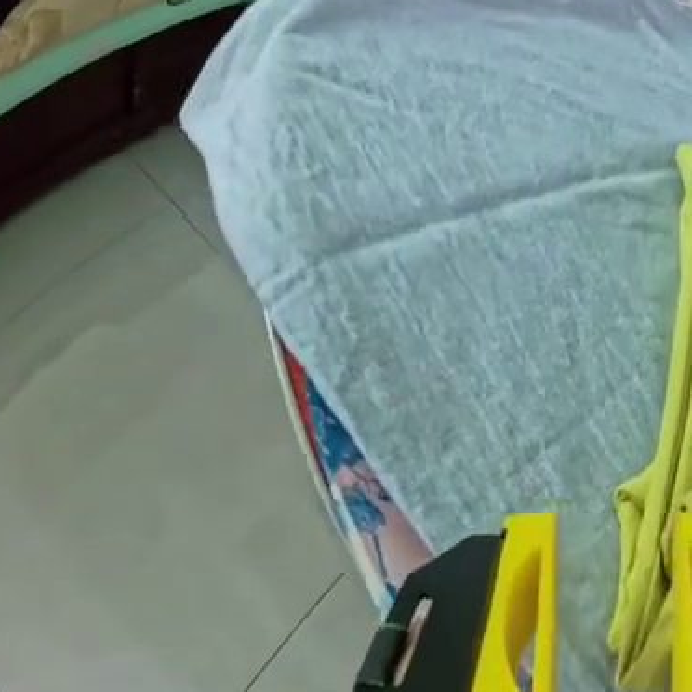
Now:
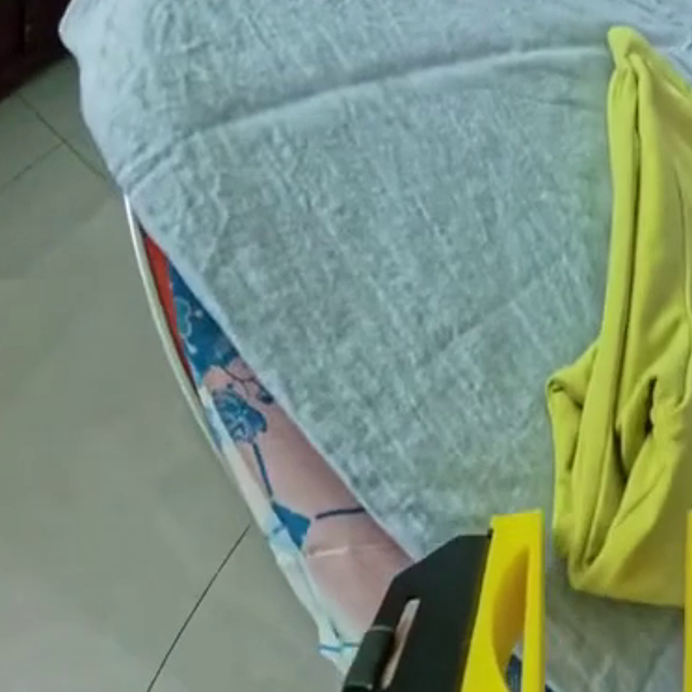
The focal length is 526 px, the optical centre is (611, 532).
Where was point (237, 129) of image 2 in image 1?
[358, 257]
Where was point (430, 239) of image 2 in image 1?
[522, 363]
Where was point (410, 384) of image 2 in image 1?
[501, 491]
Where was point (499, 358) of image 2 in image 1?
[577, 469]
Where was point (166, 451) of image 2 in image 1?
[258, 508]
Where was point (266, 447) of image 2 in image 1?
[384, 538]
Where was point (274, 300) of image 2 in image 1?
[393, 415]
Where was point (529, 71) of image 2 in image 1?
[607, 198]
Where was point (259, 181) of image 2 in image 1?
[378, 306]
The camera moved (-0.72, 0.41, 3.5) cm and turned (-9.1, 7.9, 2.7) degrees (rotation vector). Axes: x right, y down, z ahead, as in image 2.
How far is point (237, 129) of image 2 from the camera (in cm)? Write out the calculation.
Match in image 1: (358, 257)
Lens distortion: too large to triangulate
Estimated depth ≈ 13.8 cm
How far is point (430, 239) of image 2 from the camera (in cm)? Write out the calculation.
Match in image 1: (522, 363)
Lens distortion: too large to triangulate
Estimated depth ≈ 19.8 cm
